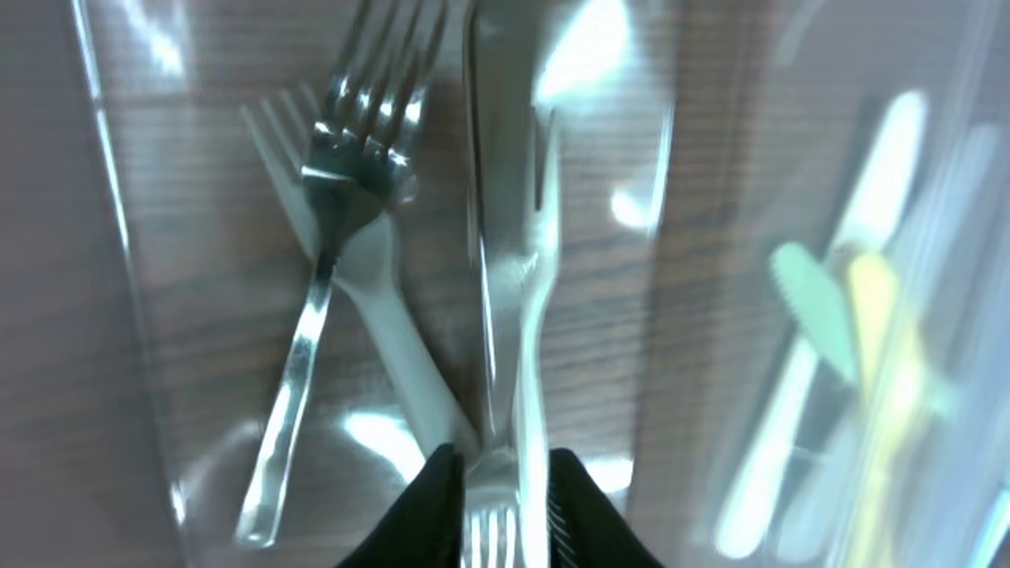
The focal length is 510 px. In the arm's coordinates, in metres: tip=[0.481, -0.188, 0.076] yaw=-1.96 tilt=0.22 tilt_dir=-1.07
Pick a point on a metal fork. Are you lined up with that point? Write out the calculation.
Metal fork: pixel (352, 171)
Going straight down, the gripper lands at: (471, 322)
Offset right in the image ≈ -0.034 m
Offset up in the image ≈ 0.049 m
Image right, in the arm's axes = (cos(yaw), sin(yaw)) = (cos(-1.96), sin(-1.96)) = (-0.379, -0.925)
Image up, in the arm's axes = (-sin(yaw), cos(yaw)) = (0.925, -0.379)
Move = offset right × image right + offset up × image up = -0.034 × (-0.379, -0.925) + 0.049 × (0.925, -0.379) = (0.058, 0.013) m
Goal = tip + move = (0.481, -0.188) + (0.058, 0.013) = (0.539, -0.175) m
Length of the move = √(0.058² + 0.013²) = 0.059 m
Lined up (within 0.02 m)? 0.059 ≥ 0.02, so no
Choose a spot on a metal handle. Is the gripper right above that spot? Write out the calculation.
Metal handle: pixel (258, 527)
Going straight down, the gripper lands at: (471, 322)
Offset right in the image ≈ -0.078 m
Offset up in the image ≈ -0.078 m
Image right, in the arm's axes = (cos(yaw), sin(yaw)) = (cos(-1.96), sin(-1.96)) = (-0.379, -0.925)
Image up, in the arm's axes = (-sin(yaw), cos(yaw)) = (0.925, -0.379)
Move = offset right × image right + offset up × image up = -0.078 × (-0.379, -0.925) + (-0.078) × (0.925, -0.379) = (-0.043, 0.102) m
Goal = tip + move = (0.481, -0.188) + (-0.043, 0.102) = (0.438, -0.086) m
Length of the move = √((-0.043)² + 0.102²) = 0.111 m
Lined up (within 0.02 m)? 0.111 ≥ 0.02, so no
